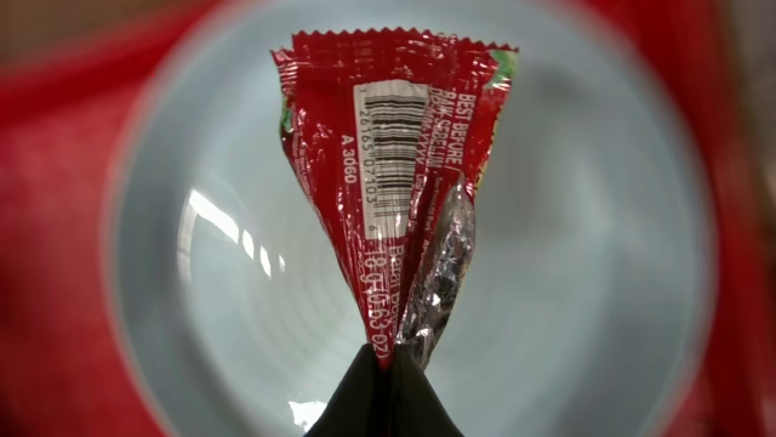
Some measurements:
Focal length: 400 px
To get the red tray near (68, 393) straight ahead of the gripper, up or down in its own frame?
The gripper should go down.

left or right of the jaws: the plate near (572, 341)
Going by the photo, right.

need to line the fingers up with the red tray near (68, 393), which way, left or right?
Left, that's it.

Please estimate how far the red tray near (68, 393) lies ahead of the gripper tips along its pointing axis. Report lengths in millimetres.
The red tray near (68, 393) is 44 millimetres ahead.

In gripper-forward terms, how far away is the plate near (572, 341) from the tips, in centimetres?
Approximately 3.2 centimetres.

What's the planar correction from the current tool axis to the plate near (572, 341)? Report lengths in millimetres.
Move the gripper 64 millimetres to the right and 23 millimetres down.

